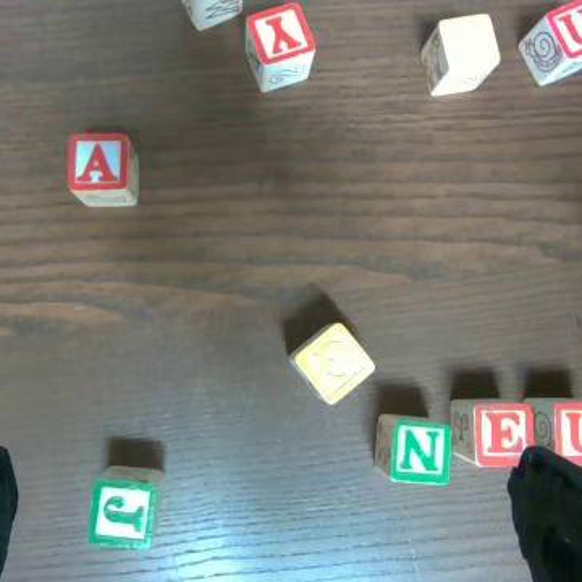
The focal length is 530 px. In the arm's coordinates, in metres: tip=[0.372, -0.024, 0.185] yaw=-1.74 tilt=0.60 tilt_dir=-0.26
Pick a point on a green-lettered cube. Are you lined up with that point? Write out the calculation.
Green-lettered cube: pixel (123, 506)
Going straight down, the gripper lands at: (235, 404)
Offset right in the image ~ -0.053 m
Offset up in the image ~ -0.047 m
Image right, in the arm's axes = (cos(yaw), sin(yaw)) = (cos(-1.74), sin(-1.74)) = (-0.168, -0.986)
Image up, in the arm's axes = (-sin(yaw), cos(yaw)) = (0.986, -0.168)
Move = offset right * image right + offset up * image up = -0.053 * (-0.168, -0.986) + (-0.047) * (0.986, -0.168) = (-0.037, 0.060) m
Target = tip + move = (0.372, -0.024) + (-0.037, 0.060) = (0.335, 0.036) m
Length of the move = sqrt((-0.037)**2 + 0.060**2) = 0.070 m
Lined up (within 0.02 m)? 0.070 >= 0.02, so no
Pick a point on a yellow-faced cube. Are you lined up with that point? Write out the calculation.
Yellow-faced cube: pixel (332, 362)
Going straight down, the gripper lands at: (235, 404)
Offset right in the image ~ 0.047 m
Offset up in the image ~ 0.022 m
Image right, in the arm's axes = (cos(yaw), sin(yaw)) = (cos(-1.74), sin(-1.74)) = (-0.168, -0.986)
Image up, in the arm's axes = (-sin(yaw), cos(yaw)) = (0.986, -0.168)
Move = offset right * image right + offset up * image up = 0.047 * (-0.168, -0.986) + 0.022 * (0.986, -0.168) = (0.014, -0.050) m
Target = tip + move = (0.372, -0.024) + (0.014, -0.050) = (0.386, -0.074) m
Length of the move = sqrt(0.014**2 + (-0.050)**2) = 0.052 m
Lined up (within 0.02 m)? 0.052 >= 0.02, so no
